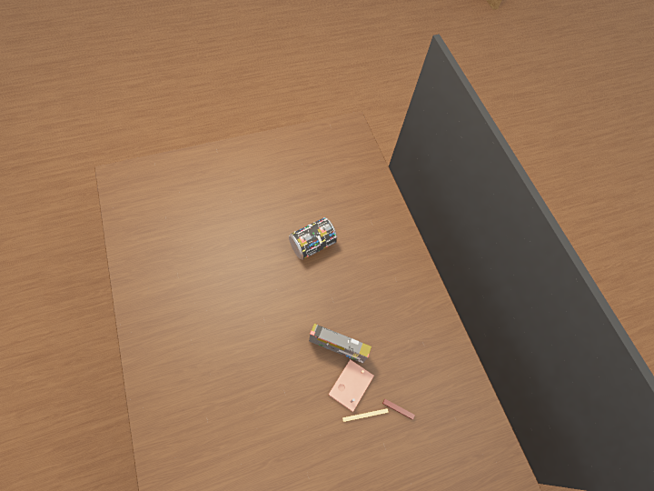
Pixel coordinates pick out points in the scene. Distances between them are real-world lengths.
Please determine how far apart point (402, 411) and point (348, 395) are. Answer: 130 millimeters.
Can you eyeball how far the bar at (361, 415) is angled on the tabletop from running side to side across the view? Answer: 11 degrees.
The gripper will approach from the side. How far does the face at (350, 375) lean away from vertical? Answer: 90 degrees.
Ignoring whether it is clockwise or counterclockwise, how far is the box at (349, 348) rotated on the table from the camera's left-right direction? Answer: 21 degrees.
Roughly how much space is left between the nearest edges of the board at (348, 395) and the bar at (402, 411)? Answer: 47 millimeters.
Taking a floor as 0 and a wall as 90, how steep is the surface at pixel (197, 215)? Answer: 0 degrees.
